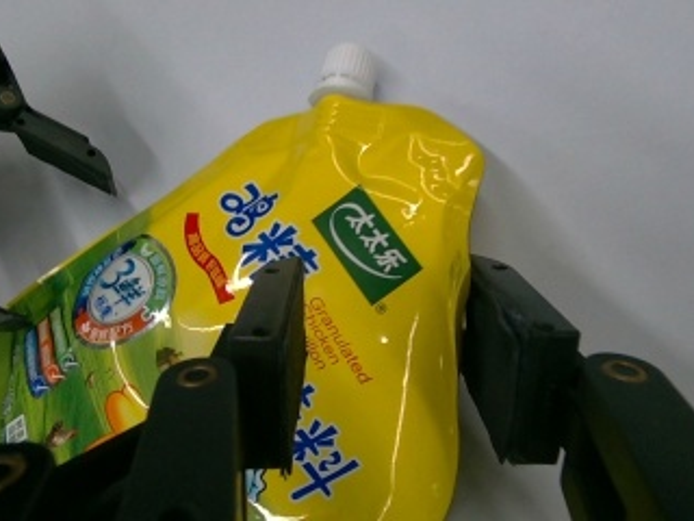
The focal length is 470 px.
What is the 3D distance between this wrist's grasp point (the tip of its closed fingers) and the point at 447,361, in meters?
0.034

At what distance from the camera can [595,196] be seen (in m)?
0.138

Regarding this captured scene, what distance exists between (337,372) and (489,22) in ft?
0.438

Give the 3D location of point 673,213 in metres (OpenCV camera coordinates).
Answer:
(0.089, -0.013, 0.130)

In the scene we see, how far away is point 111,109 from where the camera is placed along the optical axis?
0.764 feet

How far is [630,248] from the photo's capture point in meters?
0.131

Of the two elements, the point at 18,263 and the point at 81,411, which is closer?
the point at 81,411

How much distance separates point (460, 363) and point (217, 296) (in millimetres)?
80

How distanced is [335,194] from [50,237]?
154 millimetres

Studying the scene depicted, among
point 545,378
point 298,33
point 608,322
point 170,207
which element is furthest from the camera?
point 298,33

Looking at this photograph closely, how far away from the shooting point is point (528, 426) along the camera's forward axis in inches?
2.99

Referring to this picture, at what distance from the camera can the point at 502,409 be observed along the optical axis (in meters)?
0.080

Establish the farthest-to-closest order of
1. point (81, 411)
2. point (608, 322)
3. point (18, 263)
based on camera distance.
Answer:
point (18, 263)
point (81, 411)
point (608, 322)

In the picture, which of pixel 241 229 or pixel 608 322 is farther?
pixel 241 229

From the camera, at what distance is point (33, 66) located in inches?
10.71

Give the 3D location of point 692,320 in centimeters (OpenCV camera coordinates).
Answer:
(8.8, 1.5, 12.1)

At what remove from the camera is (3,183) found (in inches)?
9.78

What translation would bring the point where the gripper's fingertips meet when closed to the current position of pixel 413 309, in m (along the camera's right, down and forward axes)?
(0.012, 0.008, 0.025)

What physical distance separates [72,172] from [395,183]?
0.139 m

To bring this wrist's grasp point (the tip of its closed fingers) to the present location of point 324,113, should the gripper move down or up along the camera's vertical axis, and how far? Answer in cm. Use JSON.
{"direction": "up", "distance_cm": 5.6}

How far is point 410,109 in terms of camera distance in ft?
0.513

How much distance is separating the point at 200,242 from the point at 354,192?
0.188ft

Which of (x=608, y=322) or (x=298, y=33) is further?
(x=298, y=33)

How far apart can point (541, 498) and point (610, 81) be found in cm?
12.4

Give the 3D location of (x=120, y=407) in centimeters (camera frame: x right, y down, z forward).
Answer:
(-7.1, 4.6, 14.6)

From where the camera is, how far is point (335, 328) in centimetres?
14.4

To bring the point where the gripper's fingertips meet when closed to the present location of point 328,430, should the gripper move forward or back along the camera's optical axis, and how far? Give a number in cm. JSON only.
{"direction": "forward", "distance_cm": 2.3}
